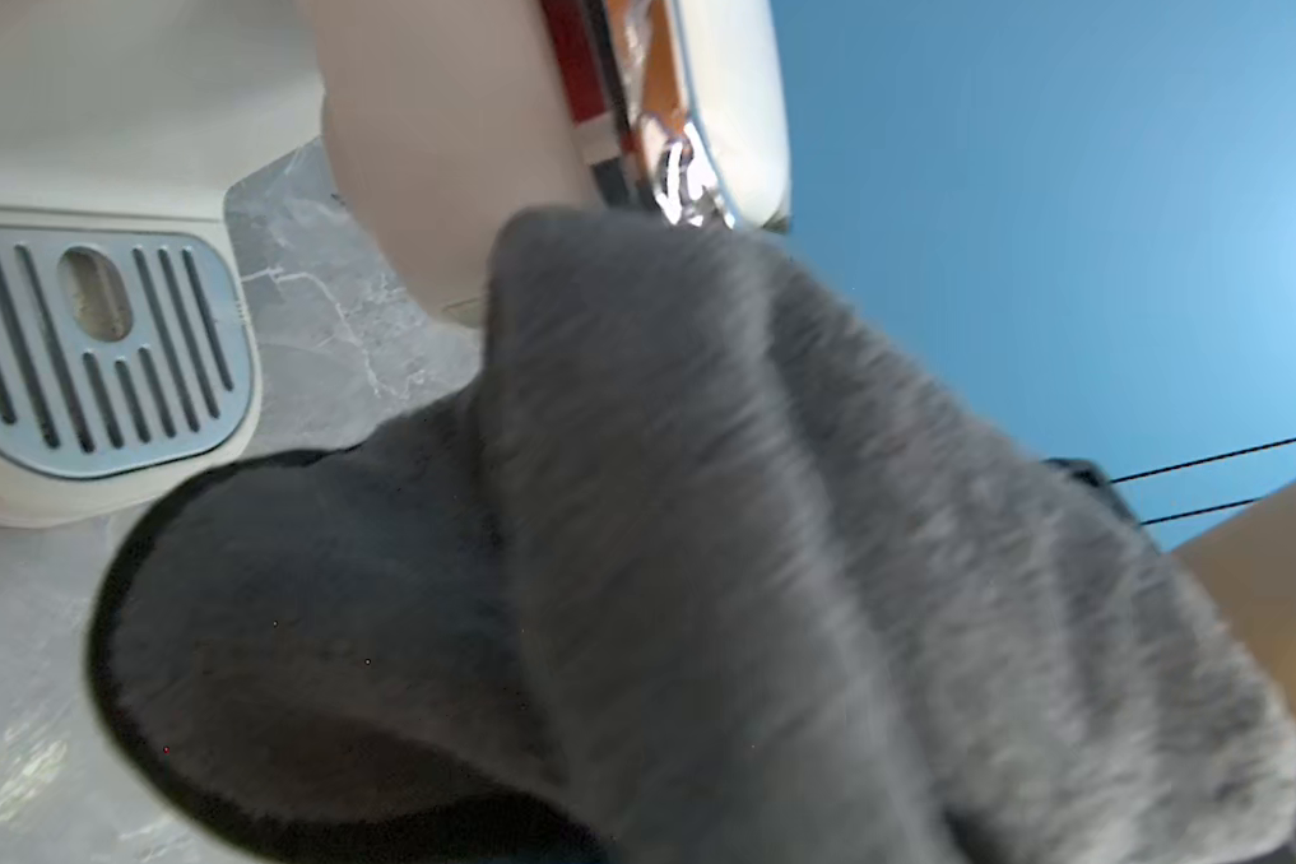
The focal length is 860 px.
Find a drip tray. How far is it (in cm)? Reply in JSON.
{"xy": [80, 334], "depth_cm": 25.3}
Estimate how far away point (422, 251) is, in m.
0.18
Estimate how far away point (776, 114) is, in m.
0.20
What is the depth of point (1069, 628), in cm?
9.3
